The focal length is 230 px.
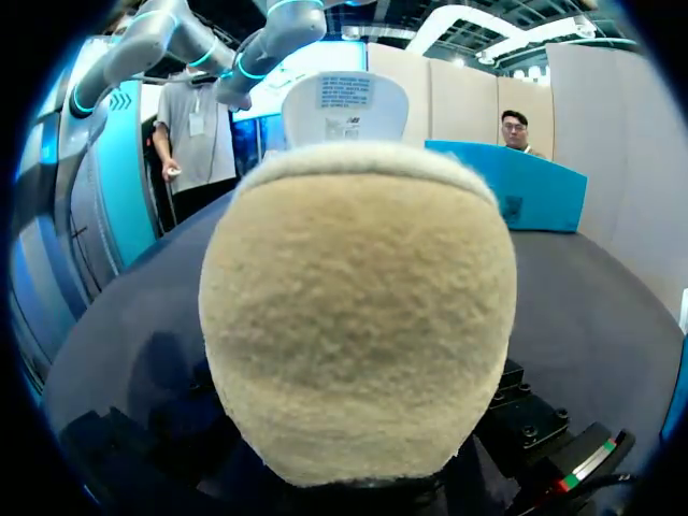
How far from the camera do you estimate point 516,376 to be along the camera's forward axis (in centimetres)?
6.1

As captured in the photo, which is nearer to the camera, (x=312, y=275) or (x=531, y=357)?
(x=312, y=275)

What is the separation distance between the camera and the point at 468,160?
1.219ft

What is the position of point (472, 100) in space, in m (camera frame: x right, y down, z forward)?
(1.166, -1.686, 1.656)

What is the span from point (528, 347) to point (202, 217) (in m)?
0.604

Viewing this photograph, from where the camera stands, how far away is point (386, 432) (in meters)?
0.041

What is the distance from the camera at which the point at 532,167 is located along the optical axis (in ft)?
0.898

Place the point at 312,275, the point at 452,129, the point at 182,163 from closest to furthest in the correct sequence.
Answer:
the point at 312,275
the point at 182,163
the point at 452,129

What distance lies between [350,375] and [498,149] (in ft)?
1.255

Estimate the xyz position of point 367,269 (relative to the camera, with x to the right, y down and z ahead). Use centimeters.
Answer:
(0.1, 0.1, 4.1)

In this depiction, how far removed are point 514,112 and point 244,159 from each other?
224.0 centimetres

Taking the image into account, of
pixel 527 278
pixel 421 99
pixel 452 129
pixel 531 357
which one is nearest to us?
pixel 531 357

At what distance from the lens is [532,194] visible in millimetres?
299

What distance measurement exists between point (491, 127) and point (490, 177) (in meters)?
2.323

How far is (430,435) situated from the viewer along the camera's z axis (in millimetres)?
42

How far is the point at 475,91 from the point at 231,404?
2.709 m

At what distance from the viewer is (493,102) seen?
1644 millimetres

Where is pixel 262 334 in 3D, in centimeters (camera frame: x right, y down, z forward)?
(-2.0, 1.4, 4.2)

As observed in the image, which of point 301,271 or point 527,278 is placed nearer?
point 301,271

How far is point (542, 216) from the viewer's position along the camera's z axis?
323 mm

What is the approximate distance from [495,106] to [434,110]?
30.24 inches

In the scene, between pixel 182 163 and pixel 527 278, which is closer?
pixel 527 278

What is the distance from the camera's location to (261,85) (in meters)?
1.229
